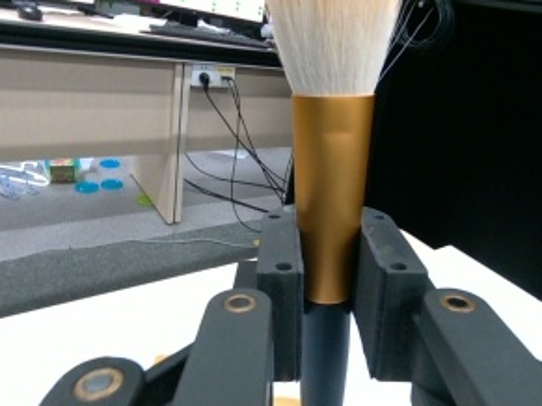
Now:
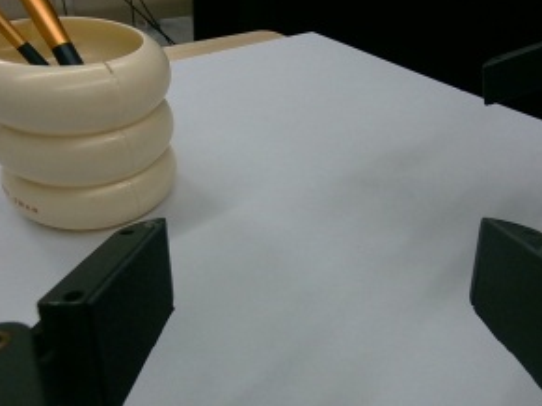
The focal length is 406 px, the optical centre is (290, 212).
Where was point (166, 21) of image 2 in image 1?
[264, 151]
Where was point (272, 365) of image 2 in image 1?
out of view
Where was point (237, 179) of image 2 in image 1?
out of view
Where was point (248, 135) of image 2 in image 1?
out of view
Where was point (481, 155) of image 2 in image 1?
out of view
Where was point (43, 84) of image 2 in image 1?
out of view
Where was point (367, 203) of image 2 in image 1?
out of view
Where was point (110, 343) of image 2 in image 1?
on the gripper
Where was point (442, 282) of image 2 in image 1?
out of view
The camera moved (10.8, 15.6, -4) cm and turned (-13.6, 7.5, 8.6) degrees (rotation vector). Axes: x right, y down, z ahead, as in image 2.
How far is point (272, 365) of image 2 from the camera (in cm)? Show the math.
Match in image 1: out of view, so can't triangulate
Depth by eye ≈ 19.3 cm
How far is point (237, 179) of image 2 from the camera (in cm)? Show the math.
Match in image 1: out of view, so can't triangulate
Depth by eye ≈ 30.6 cm
